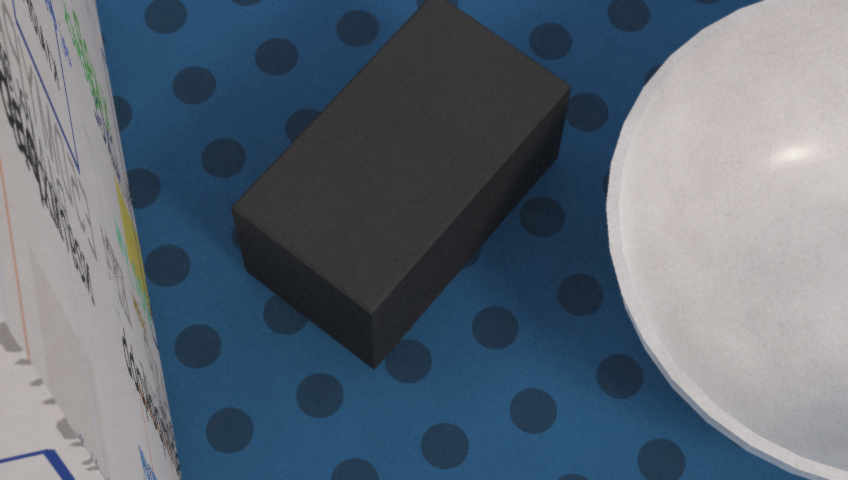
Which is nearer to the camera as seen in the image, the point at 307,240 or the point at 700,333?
the point at 307,240

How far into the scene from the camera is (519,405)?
41.7cm

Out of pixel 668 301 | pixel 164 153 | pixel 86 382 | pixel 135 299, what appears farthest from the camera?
pixel 164 153

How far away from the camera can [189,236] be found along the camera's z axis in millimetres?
435

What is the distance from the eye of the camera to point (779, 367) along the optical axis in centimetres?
41.7

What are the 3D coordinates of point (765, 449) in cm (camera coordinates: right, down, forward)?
(7.7, 4.7, 36.2)

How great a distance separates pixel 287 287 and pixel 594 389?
3.30 inches

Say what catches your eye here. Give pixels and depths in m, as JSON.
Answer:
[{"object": "box", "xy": [402, 178], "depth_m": 0.396}]

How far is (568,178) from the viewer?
0.443 metres

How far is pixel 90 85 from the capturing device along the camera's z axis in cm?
38.4

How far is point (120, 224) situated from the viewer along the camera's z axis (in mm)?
385

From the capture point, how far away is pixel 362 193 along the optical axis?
1.295ft

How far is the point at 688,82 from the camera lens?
412 mm

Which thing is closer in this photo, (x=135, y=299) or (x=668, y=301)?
(x=135, y=299)

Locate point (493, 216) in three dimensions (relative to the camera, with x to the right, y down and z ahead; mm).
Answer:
(18, -6, 425)

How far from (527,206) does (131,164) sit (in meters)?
0.110

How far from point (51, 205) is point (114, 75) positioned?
0.204 meters

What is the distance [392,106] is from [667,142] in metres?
0.072
